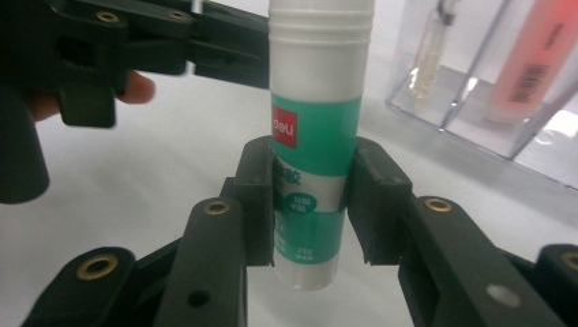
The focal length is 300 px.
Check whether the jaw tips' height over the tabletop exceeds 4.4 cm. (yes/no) Yes.
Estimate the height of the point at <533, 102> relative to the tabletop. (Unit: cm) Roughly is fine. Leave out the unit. 3
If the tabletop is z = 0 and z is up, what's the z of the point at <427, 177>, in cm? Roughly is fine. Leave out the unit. 0
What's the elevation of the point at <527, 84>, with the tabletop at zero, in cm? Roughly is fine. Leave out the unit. 3
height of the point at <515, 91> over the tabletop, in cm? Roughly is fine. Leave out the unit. 3
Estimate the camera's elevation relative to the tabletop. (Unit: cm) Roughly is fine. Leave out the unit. 16
